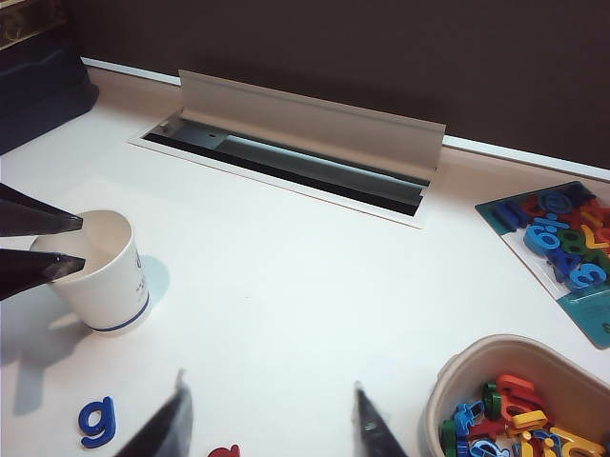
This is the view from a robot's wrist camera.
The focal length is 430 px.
Please report the left/right offset of the white container at (x=577, y=399) from the gripper. Reply in plain English.
=> For the white container at (x=577, y=399): 177 mm right.
Would the white container at (x=577, y=399) remain out ahead of the end effector after it moves 220 mm forward? Return a boolean.
=> False
Which one, up or down in the camera frame, makes the tool point straight at the white container at (x=577, y=399)? Reply in plain English.
=> Move down in the image.
